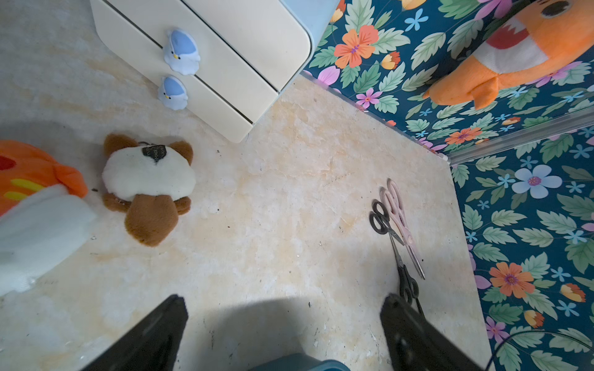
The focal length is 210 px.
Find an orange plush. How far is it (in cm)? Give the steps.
Location: (508, 57)
Endpoints: (496, 30), (530, 81)
Apparent span = √((530 - 496)² + (81 - 30)²) = 61 px
Real span ≈ 8.8 cm
Depth = focal length × real span / apparent span = 210 × 8.8 / 61 = 30.3 cm
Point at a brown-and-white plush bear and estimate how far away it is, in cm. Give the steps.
Location: (149, 178)
Endpoints: (141, 242), (151, 144)
Apparent span = √((151 - 141)² + (242 - 144)²) = 99 px
Real span ≈ 8.4 cm
Depth = focal length × real span / apparent span = 210 × 8.4 / 99 = 17.8 cm
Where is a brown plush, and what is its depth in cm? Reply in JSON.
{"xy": [151, 211], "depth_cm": 17.9}
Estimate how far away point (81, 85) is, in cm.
20.5
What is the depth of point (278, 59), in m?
0.168
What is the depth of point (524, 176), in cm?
59.7
